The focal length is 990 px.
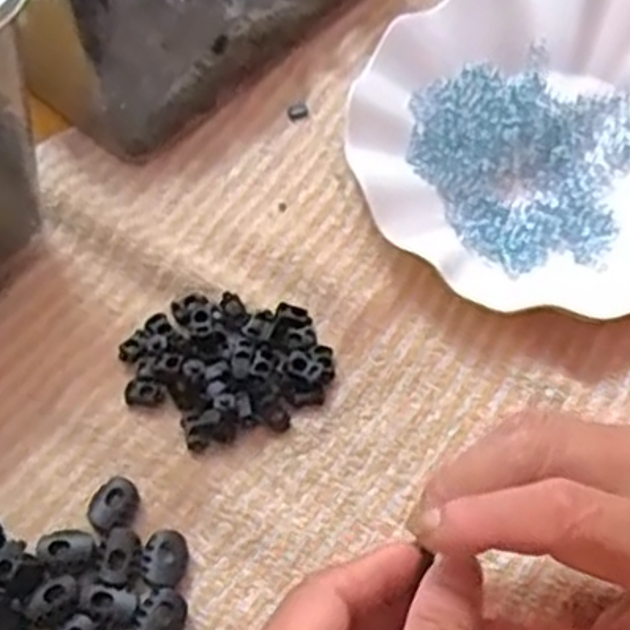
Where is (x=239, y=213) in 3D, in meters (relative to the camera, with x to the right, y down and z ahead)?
(-0.034, -0.044, 0.450)

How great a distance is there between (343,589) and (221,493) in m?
0.09

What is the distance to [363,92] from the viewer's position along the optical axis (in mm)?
462

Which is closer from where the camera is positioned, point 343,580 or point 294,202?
point 343,580

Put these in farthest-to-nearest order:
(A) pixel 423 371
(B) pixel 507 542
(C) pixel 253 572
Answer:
(A) pixel 423 371 > (C) pixel 253 572 > (B) pixel 507 542

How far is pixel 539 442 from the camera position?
0.30 meters

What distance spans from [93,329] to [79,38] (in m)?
0.12

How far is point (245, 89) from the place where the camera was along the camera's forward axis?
488 millimetres

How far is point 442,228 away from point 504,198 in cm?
3.7

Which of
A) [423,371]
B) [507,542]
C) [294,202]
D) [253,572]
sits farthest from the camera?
[294,202]

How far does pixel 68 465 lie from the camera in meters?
0.39

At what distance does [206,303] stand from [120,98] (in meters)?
0.10

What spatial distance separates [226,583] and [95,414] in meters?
0.09

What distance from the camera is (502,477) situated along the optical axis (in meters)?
0.29

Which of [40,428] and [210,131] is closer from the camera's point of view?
[40,428]

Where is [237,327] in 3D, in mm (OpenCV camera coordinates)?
(-32, 6, 414)

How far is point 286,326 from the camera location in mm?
416

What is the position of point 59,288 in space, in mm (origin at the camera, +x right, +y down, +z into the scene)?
(-112, -12, 433)

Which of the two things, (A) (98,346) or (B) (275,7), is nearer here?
(A) (98,346)

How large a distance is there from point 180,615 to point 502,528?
133 mm

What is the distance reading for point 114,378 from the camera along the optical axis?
407mm

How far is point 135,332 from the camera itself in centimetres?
41.9

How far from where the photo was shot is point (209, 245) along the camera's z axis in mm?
443
